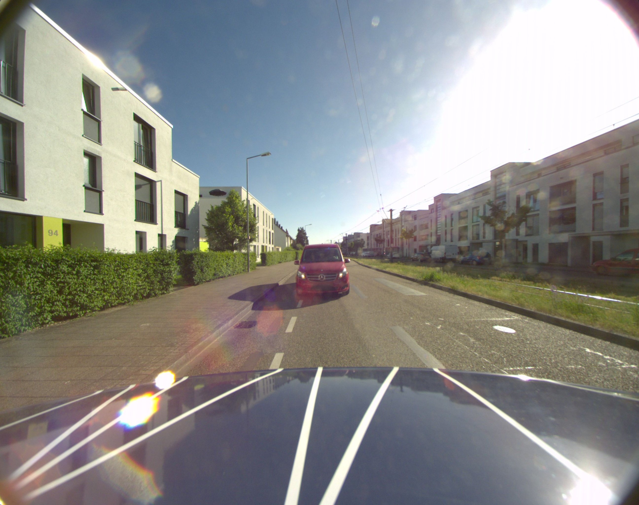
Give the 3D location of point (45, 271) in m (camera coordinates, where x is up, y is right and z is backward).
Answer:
(-0.32, -5.23, -4.26)

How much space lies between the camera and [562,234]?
23.3m

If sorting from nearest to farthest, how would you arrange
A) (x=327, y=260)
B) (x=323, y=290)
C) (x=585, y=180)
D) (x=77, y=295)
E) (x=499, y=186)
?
(x=77, y=295) < (x=323, y=290) < (x=327, y=260) < (x=585, y=180) < (x=499, y=186)

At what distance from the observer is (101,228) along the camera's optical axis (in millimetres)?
9208

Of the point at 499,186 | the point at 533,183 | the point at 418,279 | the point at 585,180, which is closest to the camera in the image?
the point at 418,279

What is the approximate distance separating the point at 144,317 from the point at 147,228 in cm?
813

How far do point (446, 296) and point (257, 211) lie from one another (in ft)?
96.0

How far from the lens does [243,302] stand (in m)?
7.29

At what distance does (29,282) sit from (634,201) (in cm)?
3381

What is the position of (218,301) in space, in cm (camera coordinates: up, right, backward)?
(-151, -331, -723)

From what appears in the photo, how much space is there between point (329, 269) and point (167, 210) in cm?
1116

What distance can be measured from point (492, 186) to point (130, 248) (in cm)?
4110

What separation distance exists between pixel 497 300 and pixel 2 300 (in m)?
10.3

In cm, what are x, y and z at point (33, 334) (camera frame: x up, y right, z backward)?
(-146, -528, -412)

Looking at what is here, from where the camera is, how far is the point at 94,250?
9192 millimetres

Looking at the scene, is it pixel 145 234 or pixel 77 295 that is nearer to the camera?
pixel 77 295

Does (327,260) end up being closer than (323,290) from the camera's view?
No

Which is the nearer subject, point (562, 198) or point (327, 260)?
point (327, 260)

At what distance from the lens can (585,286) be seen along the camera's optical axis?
9.92m

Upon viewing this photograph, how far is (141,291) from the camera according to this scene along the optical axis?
663 centimetres

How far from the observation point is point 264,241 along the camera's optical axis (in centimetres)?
3714

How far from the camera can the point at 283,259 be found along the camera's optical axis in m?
30.2

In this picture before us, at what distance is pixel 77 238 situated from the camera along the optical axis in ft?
30.1
